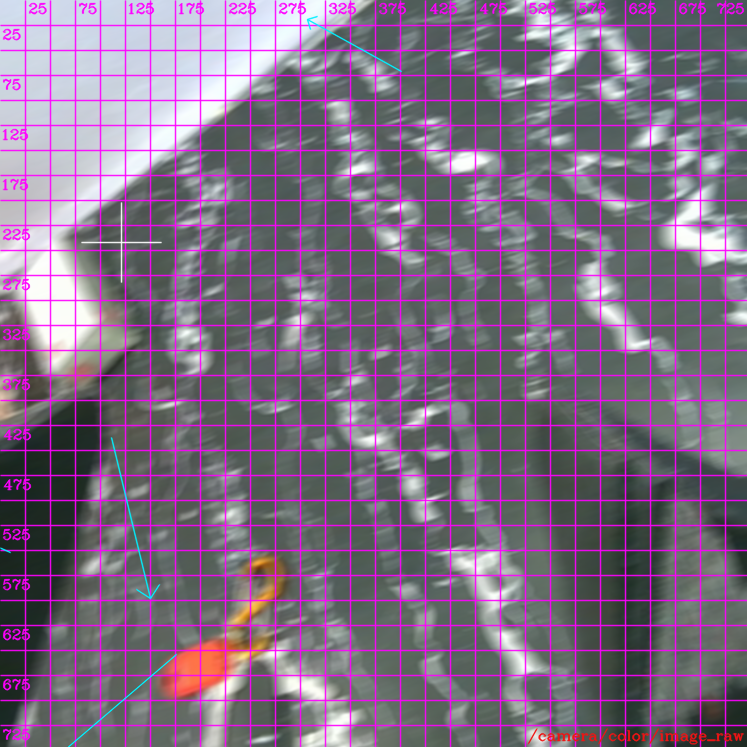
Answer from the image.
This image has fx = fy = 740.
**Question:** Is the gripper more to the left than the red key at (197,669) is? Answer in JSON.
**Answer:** {"estimate": false}

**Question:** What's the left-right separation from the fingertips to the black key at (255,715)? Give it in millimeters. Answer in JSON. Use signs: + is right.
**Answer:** {"right_mm": -44}

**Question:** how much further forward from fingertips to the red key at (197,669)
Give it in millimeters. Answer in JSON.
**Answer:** {"estimate_mm": 26}

